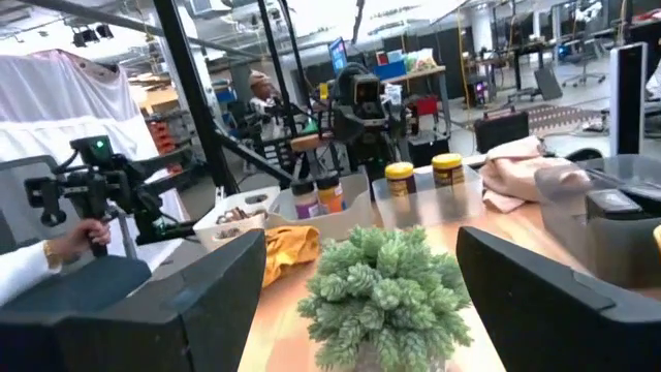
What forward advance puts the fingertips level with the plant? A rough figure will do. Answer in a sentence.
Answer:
Measured along the approach axis, the fingertips are short of the plant by 10cm.
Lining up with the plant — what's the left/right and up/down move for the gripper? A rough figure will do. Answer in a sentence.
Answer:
Depth aside, aligning with the plant needs a move of 3cm to the right and 10cm down.
